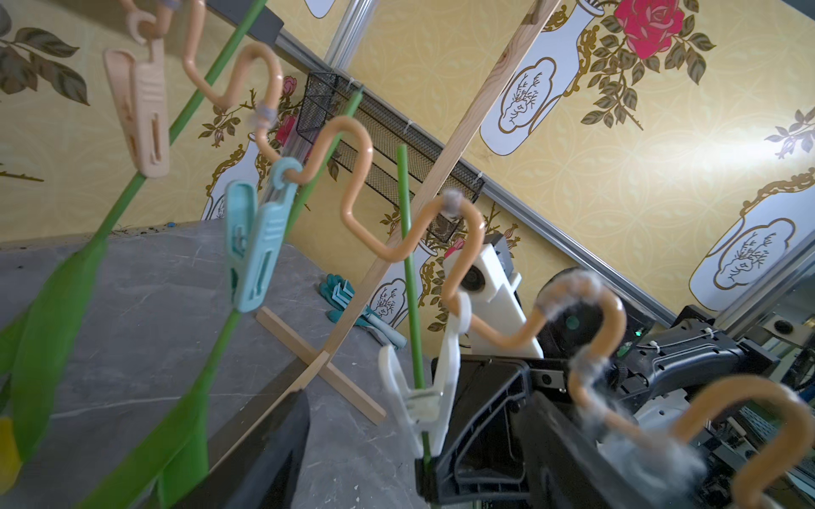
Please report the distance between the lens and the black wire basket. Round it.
approx. 69 centimetres
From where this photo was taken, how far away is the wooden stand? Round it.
approx. 45 centimetres
